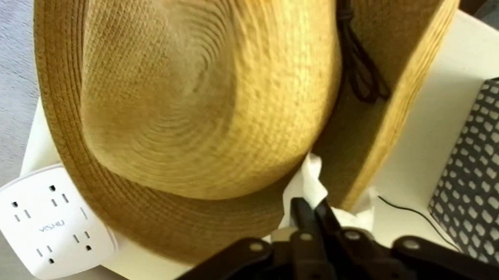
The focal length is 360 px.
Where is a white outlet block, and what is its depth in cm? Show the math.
Position in the image: (54, 221)
Edge pixels: (12, 181), (81, 271)
Size in the image = √((81 - 12)² + (271 - 181)²) = 113 px
Actual size ≈ 10.2 cm
Distance = focal length × actual size / size in the image = 360 × 10.2 / 113 = 32.5 cm
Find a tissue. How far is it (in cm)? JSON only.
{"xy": [311, 187], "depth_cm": 16.2}
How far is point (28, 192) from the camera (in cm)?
31.6
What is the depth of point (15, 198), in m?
0.320
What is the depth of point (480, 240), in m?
0.218
